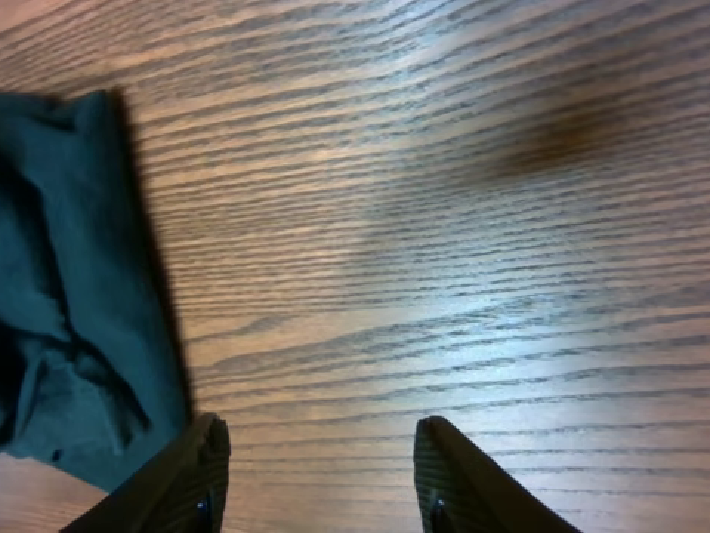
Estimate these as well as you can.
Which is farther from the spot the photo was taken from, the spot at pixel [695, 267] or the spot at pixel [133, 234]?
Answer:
spot at pixel [133, 234]
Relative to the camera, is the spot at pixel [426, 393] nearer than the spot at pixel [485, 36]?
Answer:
no
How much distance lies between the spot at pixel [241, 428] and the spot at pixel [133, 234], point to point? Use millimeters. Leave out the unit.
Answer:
94
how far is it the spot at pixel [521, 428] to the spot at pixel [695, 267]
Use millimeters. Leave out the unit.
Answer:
72
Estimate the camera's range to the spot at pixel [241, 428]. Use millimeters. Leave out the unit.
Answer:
201
